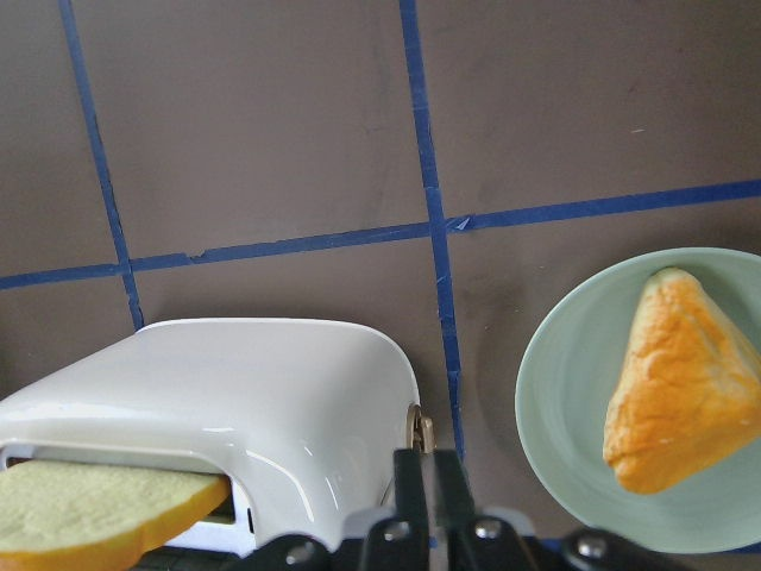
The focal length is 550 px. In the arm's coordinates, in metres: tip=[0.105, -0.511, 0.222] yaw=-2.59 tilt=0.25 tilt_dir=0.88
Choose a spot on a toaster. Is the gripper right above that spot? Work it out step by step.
Toaster: pixel (297, 409)
Going straight down, the gripper lands at: (477, 315)
Gap right in the image ~ -0.075 m
Gap up in the image ~ -0.017 m
Image right, in the arm's axes = (cos(yaw), sin(yaw)) = (cos(-2.59), sin(-2.59)) = (-0.852, -0.524)
Image up, in the arm's axes = (-sin(yaw), cos(yaw)) = (0.524, -0.852)
Move = gap right * image right + gap up * image up = -0.075 * (-0.852, -0.524) + (-0.017) * (0.524, -0.852) = (0.055, 0.054) m
Goal = tip + move = (0.105, -0.511) + (0.055, 0.054) = (0.160, -0.457) m
Length of the move = sqrt(0.055**2 + 0.054**2) = 0.077 m
Lined up (within 0.02 m)? 0.077 >= 0.02, so no
